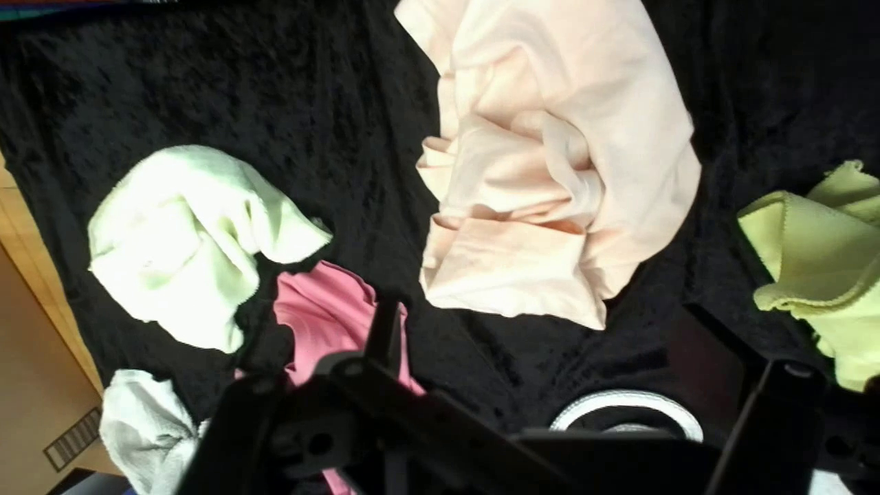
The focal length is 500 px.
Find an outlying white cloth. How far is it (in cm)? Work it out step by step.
Position in the image: (188, 217)
Edges: (121, 181), (252, 293)
Size in pixels = √((252 - 121)² + (293 - 181)²) = 172 px
Physical size ≈ 15.4 cm
Depth = focal length × physical size / size in pixels = 500 × 15.4 / 172 = 44.8 cm
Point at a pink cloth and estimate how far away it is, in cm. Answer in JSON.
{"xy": [557, 167], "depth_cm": 28.0}
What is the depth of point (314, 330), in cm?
46.1
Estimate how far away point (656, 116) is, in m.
0.292
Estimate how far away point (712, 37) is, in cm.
30.5
